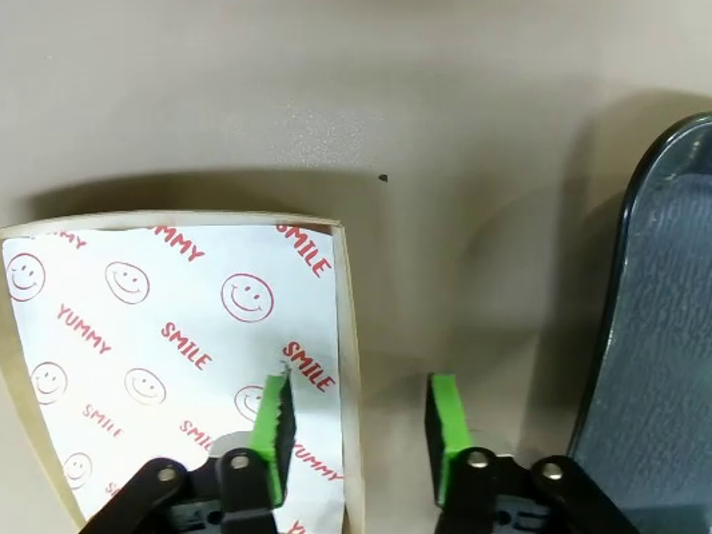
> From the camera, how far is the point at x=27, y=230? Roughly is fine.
That's 136 millimetres.
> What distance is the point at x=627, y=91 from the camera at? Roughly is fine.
Around 121 millimetres.
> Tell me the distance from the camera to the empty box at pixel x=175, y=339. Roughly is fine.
Depth: 162 millimetres.
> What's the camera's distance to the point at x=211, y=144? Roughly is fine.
The point at x=211, y=144 sits about 139 millimetres away.
